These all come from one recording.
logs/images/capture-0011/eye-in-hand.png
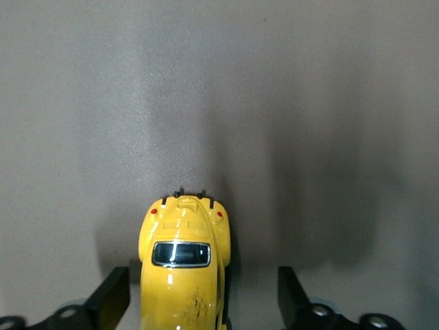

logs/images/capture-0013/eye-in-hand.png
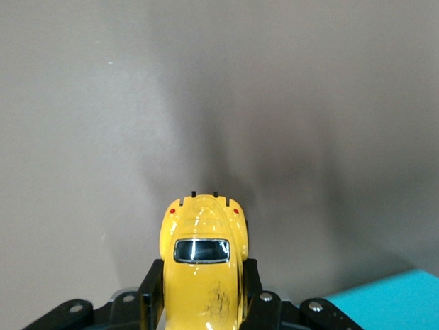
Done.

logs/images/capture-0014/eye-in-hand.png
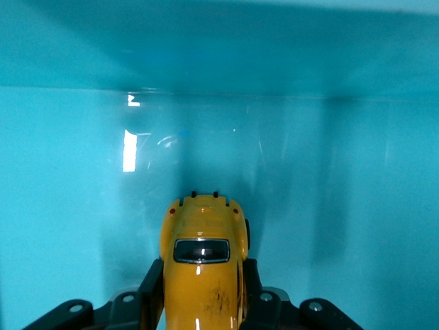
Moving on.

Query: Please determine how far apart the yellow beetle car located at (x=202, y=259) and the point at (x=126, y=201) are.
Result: 5.9 cm.
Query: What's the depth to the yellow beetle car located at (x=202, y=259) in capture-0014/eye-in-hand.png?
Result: 12.5 cm.
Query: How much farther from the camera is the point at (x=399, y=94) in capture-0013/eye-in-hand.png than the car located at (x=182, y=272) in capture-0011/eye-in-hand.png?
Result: 12.9 cm.
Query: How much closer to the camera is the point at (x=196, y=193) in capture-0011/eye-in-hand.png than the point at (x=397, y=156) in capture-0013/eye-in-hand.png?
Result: 10.3 cm.
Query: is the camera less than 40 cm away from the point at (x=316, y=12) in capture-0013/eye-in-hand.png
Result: Yep.
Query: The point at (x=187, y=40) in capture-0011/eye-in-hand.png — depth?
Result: 13.8 cm.
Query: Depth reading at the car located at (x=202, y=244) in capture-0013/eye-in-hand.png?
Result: 13.4 cm.
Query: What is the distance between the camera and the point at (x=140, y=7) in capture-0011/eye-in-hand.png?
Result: 13.6 cm.
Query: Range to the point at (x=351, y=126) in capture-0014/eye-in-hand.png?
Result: 16.2 cm.
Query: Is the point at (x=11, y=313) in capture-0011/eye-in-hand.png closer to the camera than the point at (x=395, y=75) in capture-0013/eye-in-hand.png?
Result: Yep.
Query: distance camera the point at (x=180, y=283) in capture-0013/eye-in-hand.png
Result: 13.2 cm.
